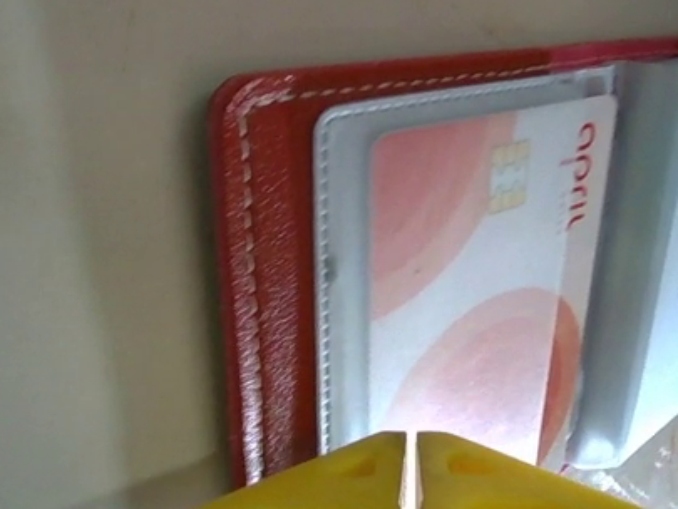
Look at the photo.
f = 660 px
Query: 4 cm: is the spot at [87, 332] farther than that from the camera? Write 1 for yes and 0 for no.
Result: 1
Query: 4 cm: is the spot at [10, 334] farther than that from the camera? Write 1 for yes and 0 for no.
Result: 1
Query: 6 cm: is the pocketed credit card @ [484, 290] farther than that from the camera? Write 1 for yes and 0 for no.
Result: 1
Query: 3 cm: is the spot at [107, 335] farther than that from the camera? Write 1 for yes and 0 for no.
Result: 1
